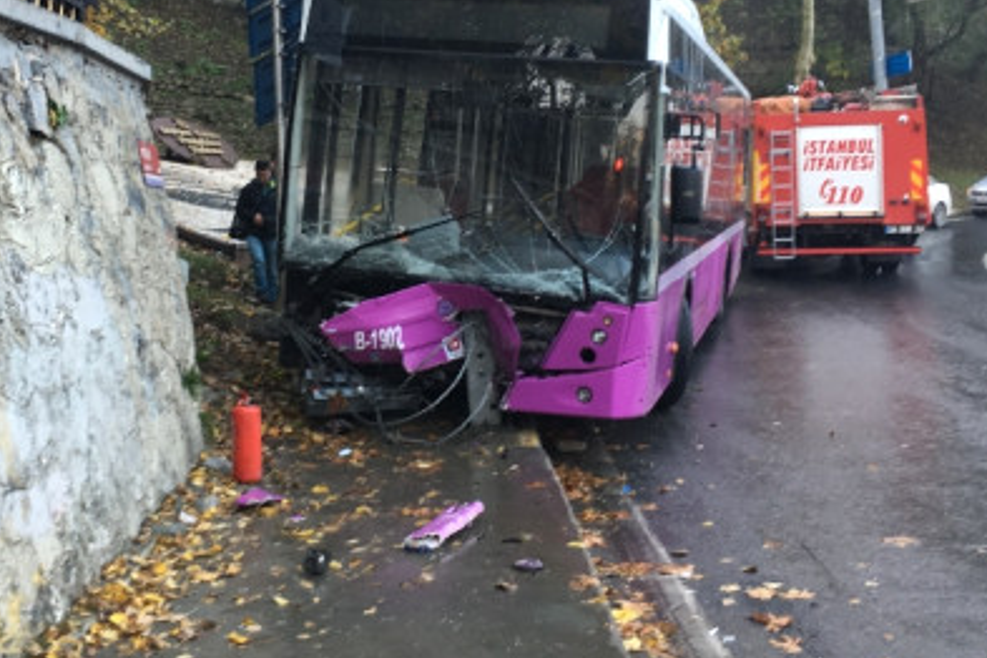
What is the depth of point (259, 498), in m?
6.920
